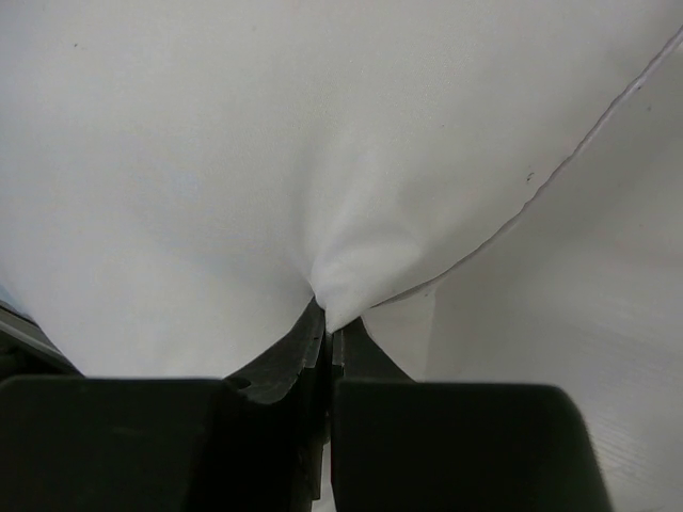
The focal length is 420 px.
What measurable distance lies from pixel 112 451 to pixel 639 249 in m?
0.290

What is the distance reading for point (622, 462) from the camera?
258 mm

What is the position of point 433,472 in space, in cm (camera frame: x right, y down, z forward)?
(0.6, 1.5, 2.9)

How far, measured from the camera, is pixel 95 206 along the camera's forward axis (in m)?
0.272

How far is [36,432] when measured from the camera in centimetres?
3.1

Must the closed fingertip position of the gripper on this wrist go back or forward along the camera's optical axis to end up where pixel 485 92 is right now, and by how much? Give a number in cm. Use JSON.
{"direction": "forward", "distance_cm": 3.9}

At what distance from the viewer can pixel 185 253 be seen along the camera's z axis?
0.249 m

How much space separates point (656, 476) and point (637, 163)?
0.190 m

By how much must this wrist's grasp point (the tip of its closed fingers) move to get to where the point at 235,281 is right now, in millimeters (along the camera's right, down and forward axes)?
(-60, -3, 91)

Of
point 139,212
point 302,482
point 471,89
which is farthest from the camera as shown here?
point 139,212

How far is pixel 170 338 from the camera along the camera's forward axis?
9.91 inches

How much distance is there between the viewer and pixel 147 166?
253mm

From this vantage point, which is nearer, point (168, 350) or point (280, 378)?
point (280, 378)

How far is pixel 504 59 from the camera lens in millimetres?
186

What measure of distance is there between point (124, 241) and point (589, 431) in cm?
32.1

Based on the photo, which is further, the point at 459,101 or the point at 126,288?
the point at 126,288

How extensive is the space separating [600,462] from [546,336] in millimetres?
85

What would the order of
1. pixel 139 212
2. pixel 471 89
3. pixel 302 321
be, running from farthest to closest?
pixel 139 212
pixel 471 89
pixel 302 321

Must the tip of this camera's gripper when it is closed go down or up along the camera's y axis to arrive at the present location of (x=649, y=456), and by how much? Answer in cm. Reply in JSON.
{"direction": "down", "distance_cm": 10.5}

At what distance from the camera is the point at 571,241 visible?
261 mm

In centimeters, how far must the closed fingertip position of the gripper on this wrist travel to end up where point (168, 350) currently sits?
15.2

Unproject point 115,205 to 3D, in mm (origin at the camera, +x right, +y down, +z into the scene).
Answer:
(-151, -30, 266)

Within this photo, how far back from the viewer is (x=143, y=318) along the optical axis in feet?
0.850

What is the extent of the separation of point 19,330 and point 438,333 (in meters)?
0.471

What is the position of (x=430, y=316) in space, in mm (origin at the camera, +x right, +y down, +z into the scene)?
(55, 44, 292)

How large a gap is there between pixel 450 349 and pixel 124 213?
23.3cm
